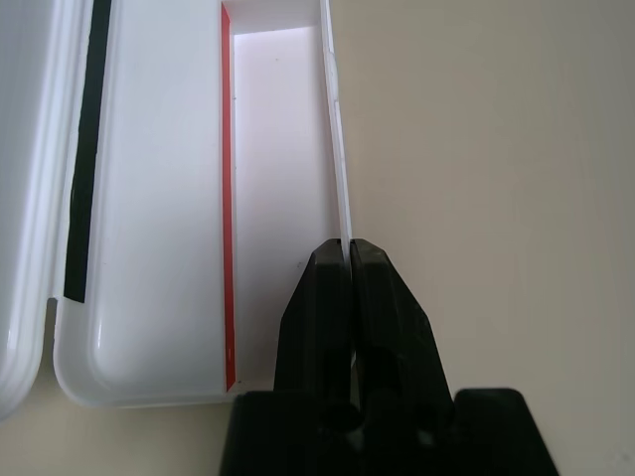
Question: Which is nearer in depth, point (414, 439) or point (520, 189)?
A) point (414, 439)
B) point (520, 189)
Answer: A

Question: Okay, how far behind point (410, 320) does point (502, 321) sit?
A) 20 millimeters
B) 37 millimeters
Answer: B

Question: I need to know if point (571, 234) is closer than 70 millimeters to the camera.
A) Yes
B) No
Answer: B

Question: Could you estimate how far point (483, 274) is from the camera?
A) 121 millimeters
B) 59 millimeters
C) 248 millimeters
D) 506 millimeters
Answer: A

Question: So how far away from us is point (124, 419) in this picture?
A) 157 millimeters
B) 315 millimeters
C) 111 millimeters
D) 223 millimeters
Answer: C

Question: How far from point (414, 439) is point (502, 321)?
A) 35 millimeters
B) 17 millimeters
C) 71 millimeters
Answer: C

